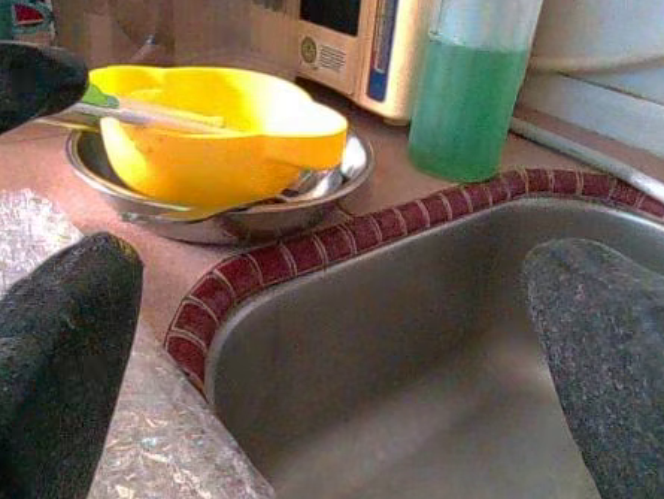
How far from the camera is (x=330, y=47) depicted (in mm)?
432

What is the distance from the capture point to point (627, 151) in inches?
17.94

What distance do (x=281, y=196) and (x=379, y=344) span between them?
120mm

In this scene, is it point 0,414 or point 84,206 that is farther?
point 84,206

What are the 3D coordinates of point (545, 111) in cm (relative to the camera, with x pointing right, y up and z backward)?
(18.0, 11.8, -51.3)

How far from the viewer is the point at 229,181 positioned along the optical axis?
271mm

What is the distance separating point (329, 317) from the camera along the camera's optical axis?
0.320 metres

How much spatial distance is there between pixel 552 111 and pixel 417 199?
220mm

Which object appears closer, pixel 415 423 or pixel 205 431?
pixel 205 431

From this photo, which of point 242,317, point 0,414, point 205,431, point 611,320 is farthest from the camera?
point 242,317

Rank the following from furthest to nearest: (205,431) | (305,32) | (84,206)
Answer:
(305,32) > (84,206) > (205,431)

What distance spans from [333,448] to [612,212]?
231mm

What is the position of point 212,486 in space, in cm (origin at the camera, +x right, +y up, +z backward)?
(-3.1, -6.1, -15.4)

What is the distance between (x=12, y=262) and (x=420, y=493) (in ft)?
0.871

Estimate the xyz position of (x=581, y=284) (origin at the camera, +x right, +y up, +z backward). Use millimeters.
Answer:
(34, -5, -85)

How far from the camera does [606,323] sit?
78 mm

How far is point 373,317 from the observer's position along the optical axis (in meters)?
0.347

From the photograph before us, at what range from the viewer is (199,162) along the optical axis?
0.262 m

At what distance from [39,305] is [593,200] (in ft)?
1.278

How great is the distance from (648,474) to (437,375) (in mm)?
353

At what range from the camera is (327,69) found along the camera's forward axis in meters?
0.443

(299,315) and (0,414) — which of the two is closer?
(0,414)

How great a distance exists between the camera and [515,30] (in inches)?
13.16
